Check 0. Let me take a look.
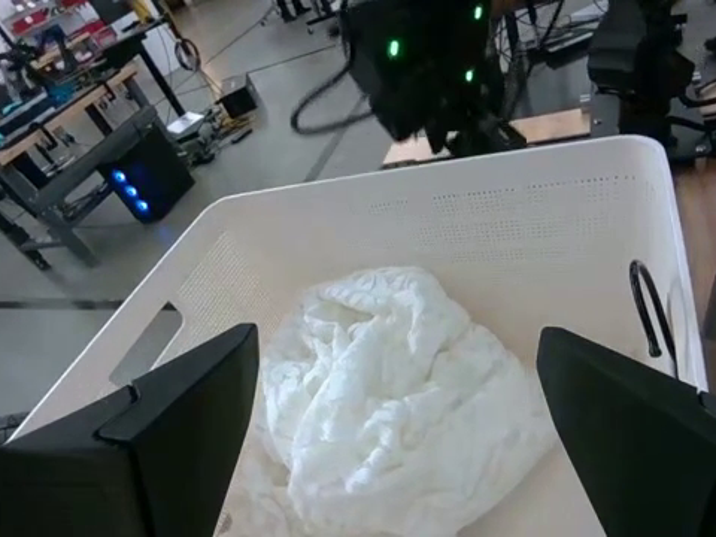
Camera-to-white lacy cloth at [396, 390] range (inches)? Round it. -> 12 inches
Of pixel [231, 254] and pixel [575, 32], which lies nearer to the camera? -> Pixel [231, 254]
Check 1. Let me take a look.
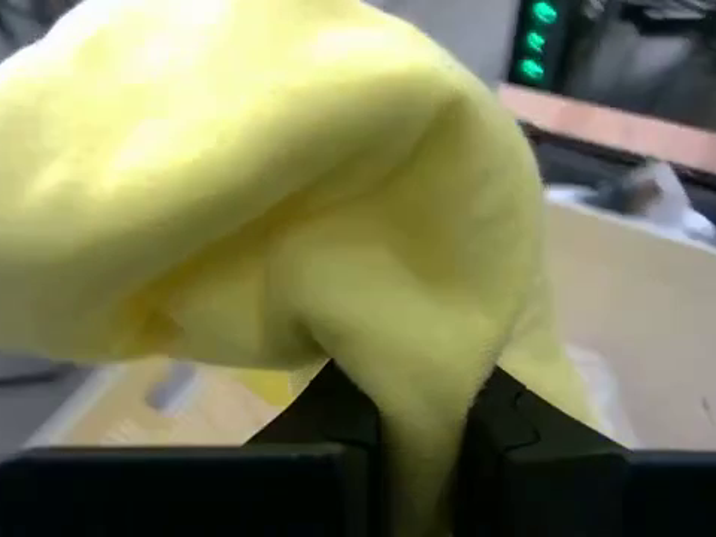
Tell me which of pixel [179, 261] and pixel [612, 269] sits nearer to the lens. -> Pixel [179, 261]
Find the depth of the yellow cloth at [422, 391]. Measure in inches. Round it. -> 3 inches
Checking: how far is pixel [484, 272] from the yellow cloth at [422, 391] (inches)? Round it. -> 1 inch
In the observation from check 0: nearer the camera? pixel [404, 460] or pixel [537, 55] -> Pixel [404, 460]
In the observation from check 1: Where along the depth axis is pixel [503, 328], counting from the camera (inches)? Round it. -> 3 inches
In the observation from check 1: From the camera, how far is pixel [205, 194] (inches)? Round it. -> 3 inches
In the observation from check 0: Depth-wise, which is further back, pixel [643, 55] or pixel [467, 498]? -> Pixel [643, 55]
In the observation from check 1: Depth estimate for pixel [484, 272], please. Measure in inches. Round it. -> 3 inches
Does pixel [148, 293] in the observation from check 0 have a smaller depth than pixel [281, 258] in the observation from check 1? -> No
